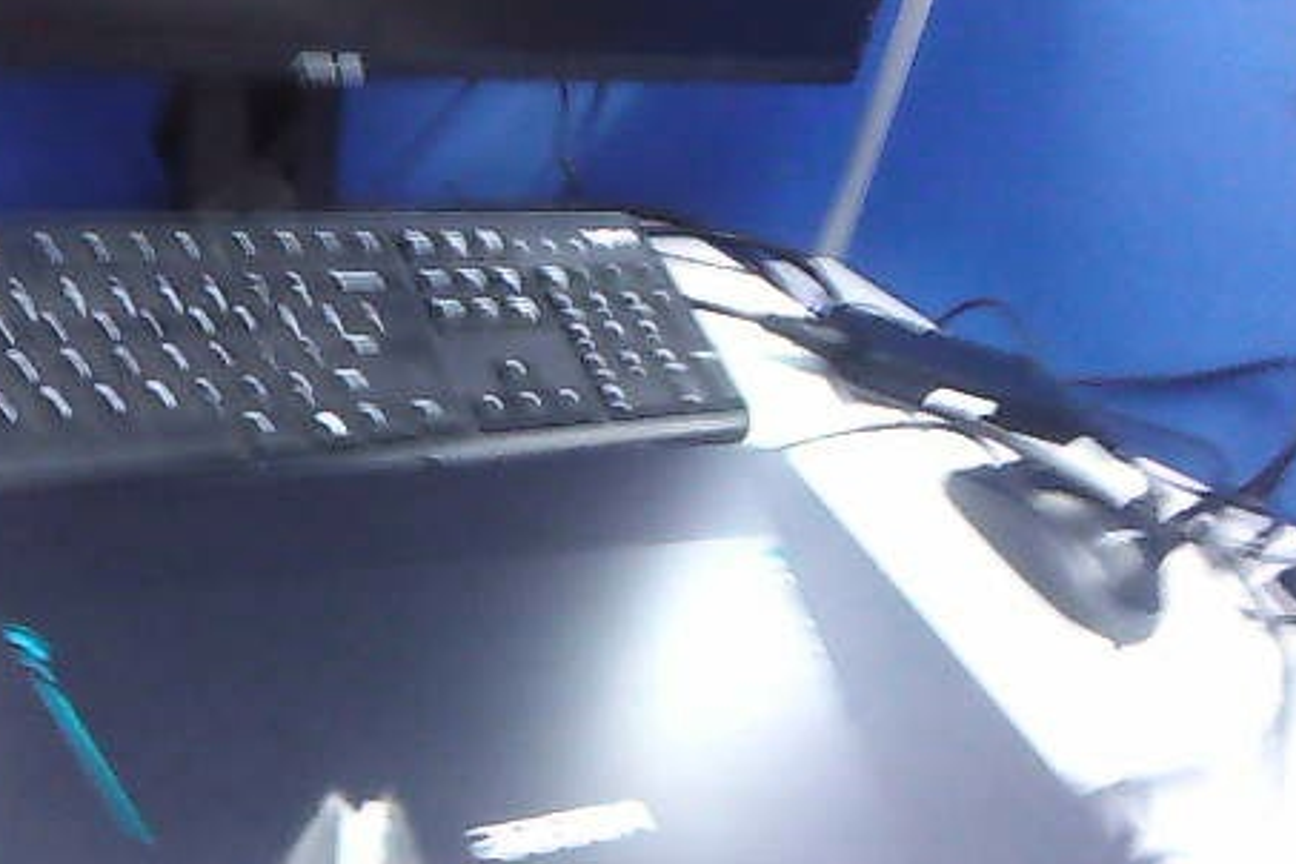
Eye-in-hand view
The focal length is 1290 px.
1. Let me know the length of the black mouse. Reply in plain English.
From one end to the other, the black mouse is roughly 97 mm.
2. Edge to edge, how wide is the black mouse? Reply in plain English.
Measured across, the black mouse comes to 45 mm.
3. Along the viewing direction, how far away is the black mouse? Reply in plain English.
The scene depth at the black mouse is 526 mm.
